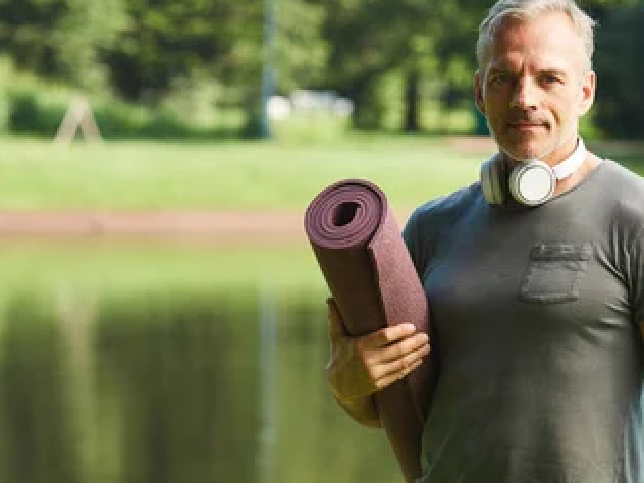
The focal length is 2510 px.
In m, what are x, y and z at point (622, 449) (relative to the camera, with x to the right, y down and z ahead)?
(0.49, 0.34, 4.10)

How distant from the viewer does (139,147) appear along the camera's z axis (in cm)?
4351

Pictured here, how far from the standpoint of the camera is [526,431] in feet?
13.4

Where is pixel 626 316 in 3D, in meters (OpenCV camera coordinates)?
(0.49, 0.12, 4.06)

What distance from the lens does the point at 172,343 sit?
20.1 meters

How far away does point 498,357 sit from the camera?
4092mm

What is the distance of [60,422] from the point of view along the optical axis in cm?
1518

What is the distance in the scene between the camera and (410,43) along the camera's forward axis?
74.6 meters

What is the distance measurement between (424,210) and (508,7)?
16.0 inches

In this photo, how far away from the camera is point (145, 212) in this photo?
36.8 metres

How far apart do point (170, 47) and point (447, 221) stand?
2524 inches

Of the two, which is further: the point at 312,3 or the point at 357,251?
the point at 312,3

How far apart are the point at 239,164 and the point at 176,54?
26698 mm

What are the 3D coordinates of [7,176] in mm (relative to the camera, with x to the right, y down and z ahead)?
(-4821, -997, 38659)

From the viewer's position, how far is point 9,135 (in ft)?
161

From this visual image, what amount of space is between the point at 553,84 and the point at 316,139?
54597mm

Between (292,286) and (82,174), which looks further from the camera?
(82,174)

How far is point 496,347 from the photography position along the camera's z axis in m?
4.10

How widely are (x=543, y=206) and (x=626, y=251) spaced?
171mm

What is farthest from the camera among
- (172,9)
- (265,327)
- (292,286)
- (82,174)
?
(172,9)

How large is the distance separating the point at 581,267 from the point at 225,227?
108ft

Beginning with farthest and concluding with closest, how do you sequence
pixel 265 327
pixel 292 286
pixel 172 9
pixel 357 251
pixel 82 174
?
pixel 172 9 > pixel 82 174 > pixel 292 286 > pixel 265 327 > pixel 357 251

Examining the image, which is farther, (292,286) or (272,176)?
(272,176)
